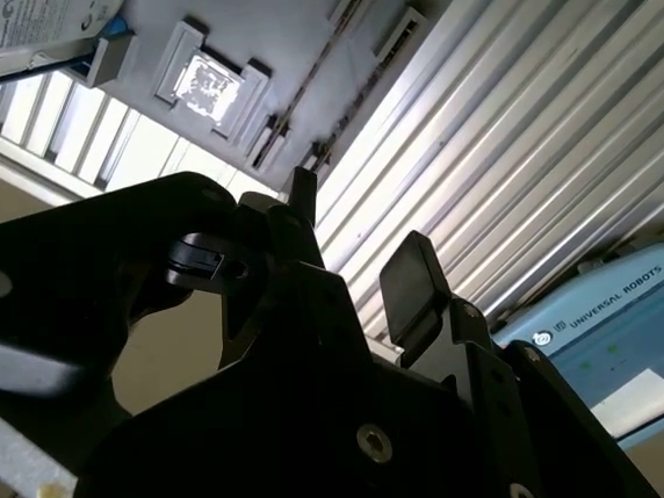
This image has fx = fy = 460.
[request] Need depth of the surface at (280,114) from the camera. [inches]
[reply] 12.6
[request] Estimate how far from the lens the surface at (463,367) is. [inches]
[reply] 3.7
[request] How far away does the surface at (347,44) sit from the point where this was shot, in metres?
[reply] 0.298
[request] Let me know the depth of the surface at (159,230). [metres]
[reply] 0.091
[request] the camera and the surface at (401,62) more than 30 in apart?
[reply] No.
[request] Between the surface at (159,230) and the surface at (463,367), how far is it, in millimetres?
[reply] 67
